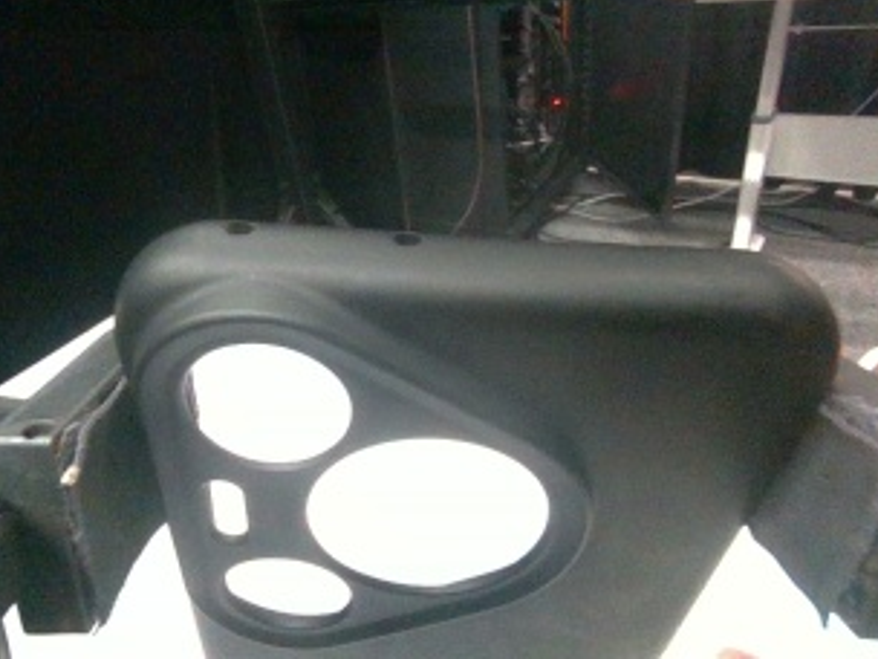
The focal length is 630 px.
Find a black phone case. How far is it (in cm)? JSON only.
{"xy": [460, 458], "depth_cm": 7.6}
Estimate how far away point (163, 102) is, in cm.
130.6
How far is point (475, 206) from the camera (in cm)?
156.6
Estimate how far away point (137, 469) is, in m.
0.08
